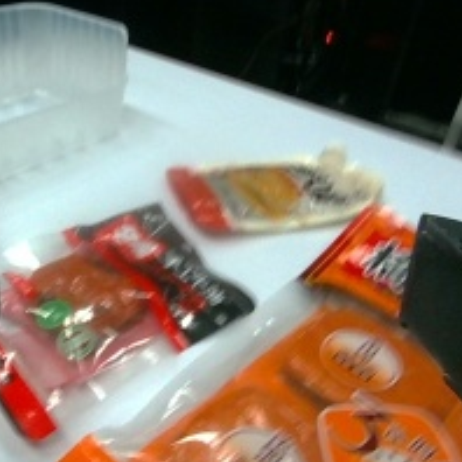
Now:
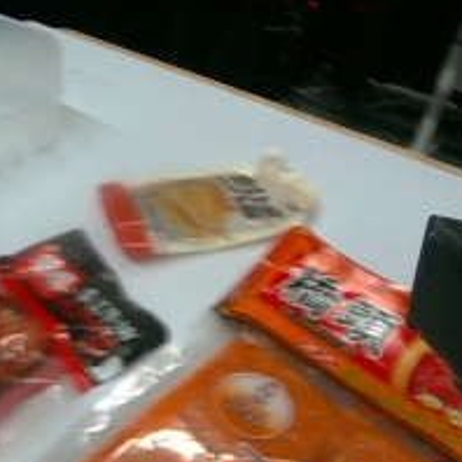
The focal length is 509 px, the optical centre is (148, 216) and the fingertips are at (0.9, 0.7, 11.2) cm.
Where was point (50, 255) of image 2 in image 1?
[131, 226]
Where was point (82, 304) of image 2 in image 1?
[169, 270]
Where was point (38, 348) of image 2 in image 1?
[134, 306]
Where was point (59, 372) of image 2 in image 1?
[156, 328]
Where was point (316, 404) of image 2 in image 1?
[421, 360]
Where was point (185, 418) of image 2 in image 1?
[292, 371]
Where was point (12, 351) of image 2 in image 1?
[110, 307]
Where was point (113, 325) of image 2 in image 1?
[201, 289]
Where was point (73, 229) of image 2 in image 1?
[152, 204]
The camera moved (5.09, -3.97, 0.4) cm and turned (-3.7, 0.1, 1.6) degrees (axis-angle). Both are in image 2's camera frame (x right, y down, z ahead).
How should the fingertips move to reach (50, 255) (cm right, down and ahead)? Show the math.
In image 1: (131, 226)
Lens distortion: small
Corrected for the turn = (131, 226) rotated by (3.7, -0.1, -1.6) degrees = (130, 194)
Shift in x = 130 - 50 = 80 px
Pixels from centre = 130 - 148 = -18 px
Depth = (focal length * move right - pixels from centre * move ahead) / shift = (509 * 5.09 - (-18) * 0.4) / 80 = (2590.81 - (-7.2)) / 80 = 2598.01 / 80 = 32.5 cm
Right of the camera = (x - centre x) * depth / focal length = (50 - 148) * 32.5 / 509 = -6.3 cm
Down from the camera = (y - centre y) * depth / focal length = (255 - 216) * 32.5 / 509 = 2.5 cm
From the fingertips = (right, down, depth) - fingertips = (-6.3, 2.5, 32.5) - (0.9, 0.7, 11.2) = (-7.2, 1.8, 21.3) cm
Between the fingers? no
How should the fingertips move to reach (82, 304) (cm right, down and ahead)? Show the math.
In image 1: (169, 270)
Lens distortion: small
Corrected for the turn = (169, 270) rotated by (3.7, -0.1, -1.6) degrees = (169, 236)
Shift in x = 169 - 82 = 87 px
Pixels from centre = 169 - 148 = 21 px
Depth = (focal length * move right - pixels from centre * move ahead) / shift = (509 * 5.09 - 21 * 0.4) / 87 = (2590.81 - 8.4) / 87 = 2582.41 / 87 = 29.7 cm
Right of the camera = (x - centre x) * depth / focal length = (82 - 148) * 29.7 / 509 = -3.9 cm
Down from the camera = (y - centre y) * depth / focal length = (304 - 216) * 29.7 / 509 = 5.1 cm
From the fingertips = (right, down, depth) - fingertips = (-3.9, 5.1, 29.7) - (0.9, 0.7, 11.2) = (-4.8, 4.4, 18.5) cm
Between the fingers? no
